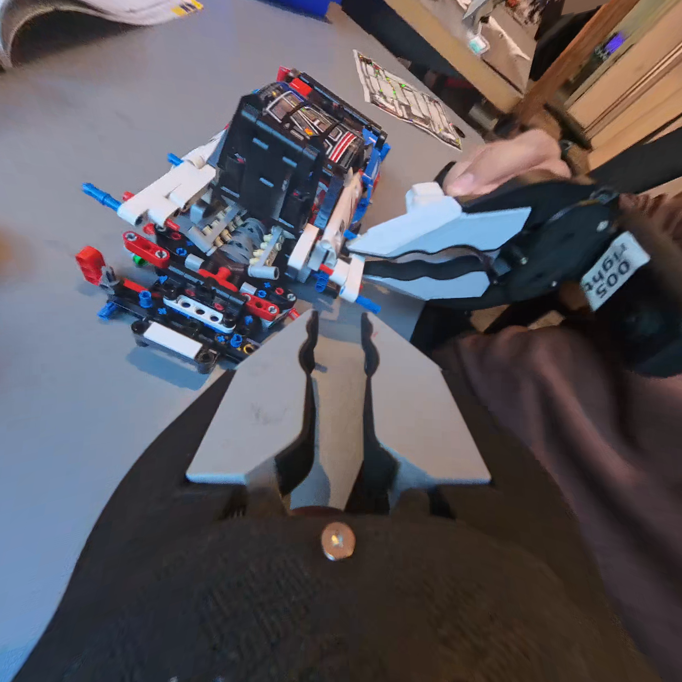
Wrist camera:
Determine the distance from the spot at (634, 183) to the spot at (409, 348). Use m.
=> approx. 1.243 m
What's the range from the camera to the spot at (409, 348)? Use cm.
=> approx. 10.4 cm
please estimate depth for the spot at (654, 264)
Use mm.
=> approx. 146 mm
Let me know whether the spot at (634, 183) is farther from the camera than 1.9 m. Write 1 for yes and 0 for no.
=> 0
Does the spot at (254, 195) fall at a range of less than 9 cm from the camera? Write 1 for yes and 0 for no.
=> 0
